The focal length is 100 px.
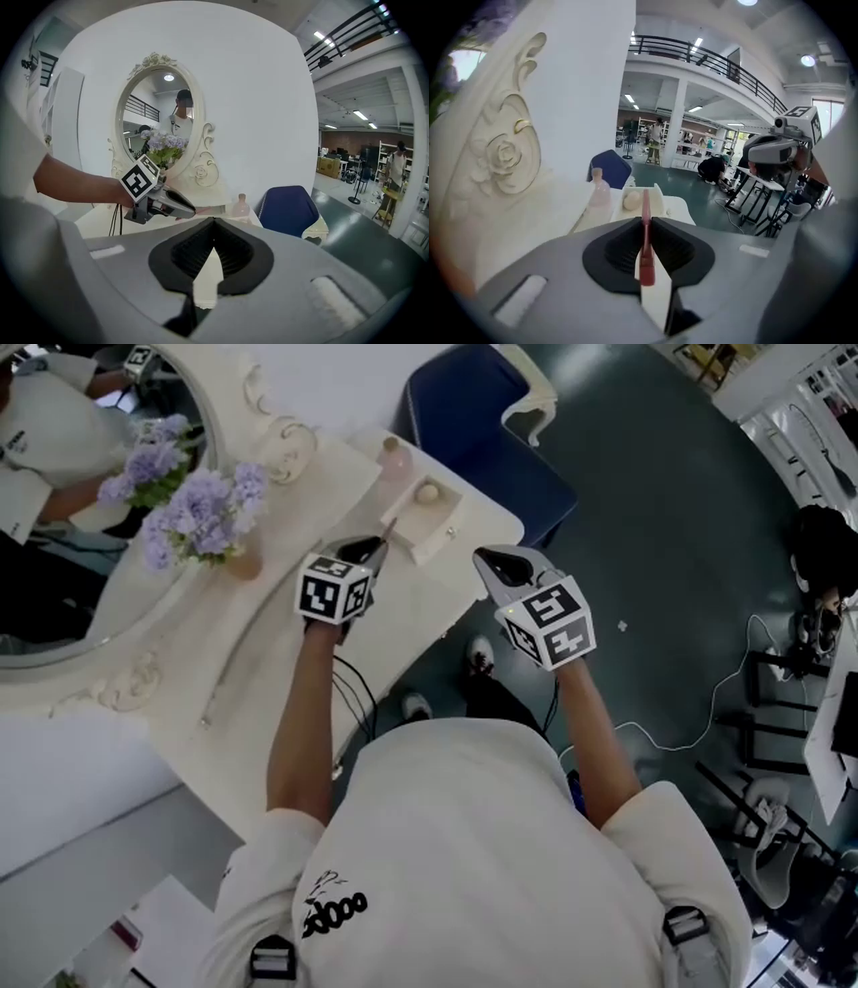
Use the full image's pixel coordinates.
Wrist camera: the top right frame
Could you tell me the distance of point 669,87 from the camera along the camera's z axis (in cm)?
240.3

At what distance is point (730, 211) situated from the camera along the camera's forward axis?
54.57 inches

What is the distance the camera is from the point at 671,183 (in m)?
2.061

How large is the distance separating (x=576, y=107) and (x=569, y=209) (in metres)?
0.334

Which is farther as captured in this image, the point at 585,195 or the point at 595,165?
the point at 595,165

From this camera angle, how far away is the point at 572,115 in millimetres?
274

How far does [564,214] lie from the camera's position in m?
0.140

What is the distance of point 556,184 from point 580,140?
232mm

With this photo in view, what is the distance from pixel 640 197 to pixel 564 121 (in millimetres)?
331

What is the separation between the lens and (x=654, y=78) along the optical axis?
6.689ft

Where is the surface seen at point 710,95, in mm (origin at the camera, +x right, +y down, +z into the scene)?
(1919, -2158, 2208)

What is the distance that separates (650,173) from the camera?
7.781 ft

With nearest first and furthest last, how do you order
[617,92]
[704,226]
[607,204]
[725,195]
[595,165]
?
[607,204] < [595,165] < [617,92] < [704,226] < [725,195]

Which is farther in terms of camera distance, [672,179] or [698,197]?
[672,179]

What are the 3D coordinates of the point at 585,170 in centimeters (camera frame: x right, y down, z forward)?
(-27.8, 0.3, 44.5)

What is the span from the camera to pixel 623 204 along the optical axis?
26.4 cm

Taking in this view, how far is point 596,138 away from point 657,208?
46.5 cm
